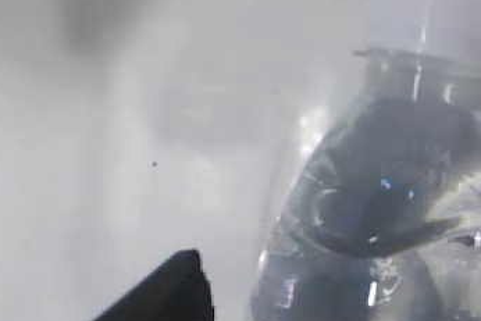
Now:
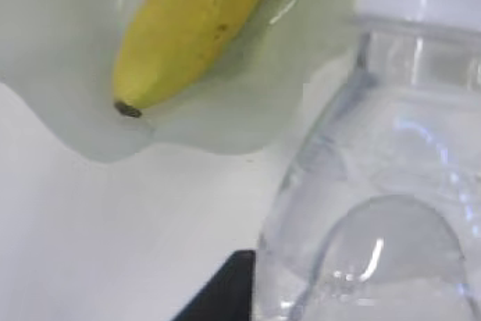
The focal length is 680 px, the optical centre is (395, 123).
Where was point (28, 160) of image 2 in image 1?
out of view
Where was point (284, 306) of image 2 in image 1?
moved
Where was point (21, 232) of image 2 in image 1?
out of view
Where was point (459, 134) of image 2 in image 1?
moved
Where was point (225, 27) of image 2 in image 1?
out of view
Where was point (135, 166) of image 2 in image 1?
out of view
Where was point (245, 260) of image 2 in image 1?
on the gripper
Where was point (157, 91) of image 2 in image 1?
out of view
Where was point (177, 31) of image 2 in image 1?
out of view
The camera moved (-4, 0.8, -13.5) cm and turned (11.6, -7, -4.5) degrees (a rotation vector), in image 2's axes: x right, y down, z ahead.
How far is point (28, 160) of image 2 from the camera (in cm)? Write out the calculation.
Match in image 1: out of view, so can't triangulate
Depth: about 35.7 cm
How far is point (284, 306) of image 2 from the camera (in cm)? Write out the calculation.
Match in image 1: it moved, so can't triangulate
Depth: about 9.8 cm
